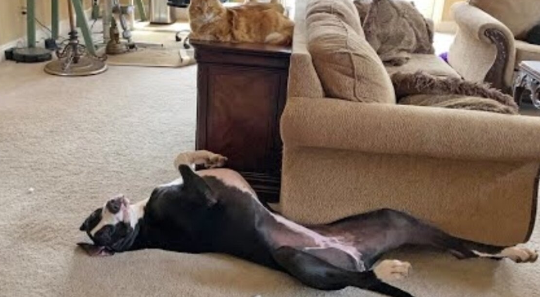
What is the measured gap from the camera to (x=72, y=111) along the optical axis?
3.11m

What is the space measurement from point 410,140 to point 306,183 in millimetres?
395

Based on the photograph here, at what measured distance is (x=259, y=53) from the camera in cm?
203

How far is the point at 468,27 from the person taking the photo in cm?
349

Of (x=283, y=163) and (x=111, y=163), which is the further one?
(x=111, y=163)

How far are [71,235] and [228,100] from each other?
0.79 meters

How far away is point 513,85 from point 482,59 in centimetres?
25

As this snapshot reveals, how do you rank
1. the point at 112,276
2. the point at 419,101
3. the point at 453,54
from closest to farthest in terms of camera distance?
1. the point at 112,276
2. the point at 419,101
3. the point at 453,54

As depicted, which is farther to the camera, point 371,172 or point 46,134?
point 46,134

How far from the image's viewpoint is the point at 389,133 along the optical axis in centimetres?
165

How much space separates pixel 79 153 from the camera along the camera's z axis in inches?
101

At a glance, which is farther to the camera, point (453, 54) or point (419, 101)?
point (453, 54)

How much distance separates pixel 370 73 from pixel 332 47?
16cm

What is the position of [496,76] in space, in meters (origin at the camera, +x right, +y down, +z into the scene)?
(1.44, -0.46, 3.32)

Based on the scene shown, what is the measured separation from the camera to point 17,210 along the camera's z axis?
2032 mm

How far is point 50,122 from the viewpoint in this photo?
2.94m

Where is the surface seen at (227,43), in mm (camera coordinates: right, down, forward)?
(-171, -425, 2108)

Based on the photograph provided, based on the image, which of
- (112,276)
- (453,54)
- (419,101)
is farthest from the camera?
(453,54)

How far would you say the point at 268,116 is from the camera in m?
2.13

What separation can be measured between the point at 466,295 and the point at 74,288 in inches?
48.8

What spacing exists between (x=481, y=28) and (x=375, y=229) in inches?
80.5

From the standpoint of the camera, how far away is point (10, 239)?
1843mm

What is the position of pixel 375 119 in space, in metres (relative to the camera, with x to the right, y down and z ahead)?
(0.33, -0.09, 1.66)
